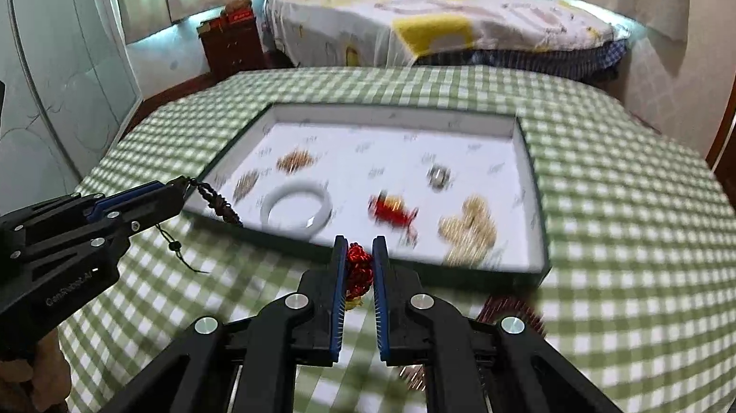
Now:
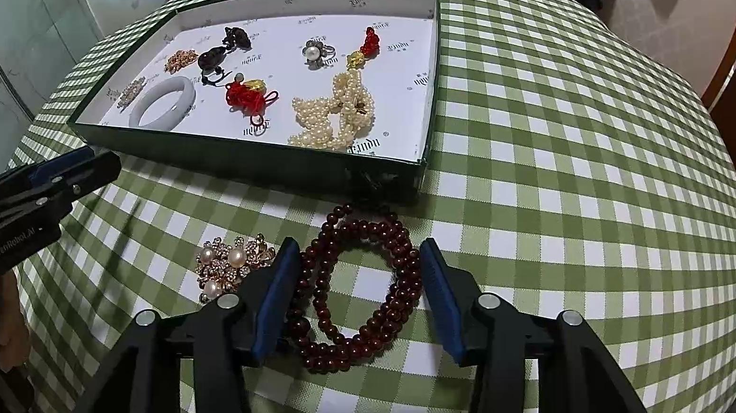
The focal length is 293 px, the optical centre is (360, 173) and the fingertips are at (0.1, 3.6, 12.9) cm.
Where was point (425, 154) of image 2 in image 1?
[547, 264]
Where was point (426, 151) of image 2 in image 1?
[545, 263]
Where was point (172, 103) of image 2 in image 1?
[314, 209]
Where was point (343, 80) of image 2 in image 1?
[473, 204]
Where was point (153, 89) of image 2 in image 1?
[280, 188]
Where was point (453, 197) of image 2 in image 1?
[551, 286]
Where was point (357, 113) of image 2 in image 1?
[487, 231]
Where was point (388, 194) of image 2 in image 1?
[516, 290]
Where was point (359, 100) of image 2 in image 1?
[487, 221]
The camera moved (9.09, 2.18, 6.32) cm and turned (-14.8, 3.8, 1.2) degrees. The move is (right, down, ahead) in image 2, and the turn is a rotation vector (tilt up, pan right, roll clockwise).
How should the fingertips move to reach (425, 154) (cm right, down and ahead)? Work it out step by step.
Same point in image 1: (547, 264)
Lens distortion: too large to triangulate
Estimated depth: about 11.5 cm
Right of the camera = (x - centre x) * depth / focal length = (425 - 360) * 11.5 / 293 = 2.6 cm
Down from the camera = (y - centre y) * depth / focal length = (154 - 173) * 11.5 / 293 = -0.7 cm
From the fingertips = (right, down, depth) - fingertips = (2.6, -0.7, 11.5) - (0.1, 3.6, 12.9) = (2.5, -4.3, -1.4) cm
Would the fingertips close on that exact spot? no
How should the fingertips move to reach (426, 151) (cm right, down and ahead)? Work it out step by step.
Same point in image 1: (545, 263)
Lens distortion: too large to triangulate
Estimated depth: about 11.7 cm
Right of the camera = (x - centre x) * depth / focal length = (426 - 360) * 11.7 / 293 = 2.6 cm
Down from the camera = (y - centre y) * depth / focal length = (151 - 173) * 11.7 / 293 = -0.9 cm
From the fingertips = (right, down, depth) - fingertips = (2.6, -0.9, 11.7) - (0.1, 3.6, 12.9) = (2.5, -4.5, -1.2) cm
Would the fingertips close on that exact spot? no
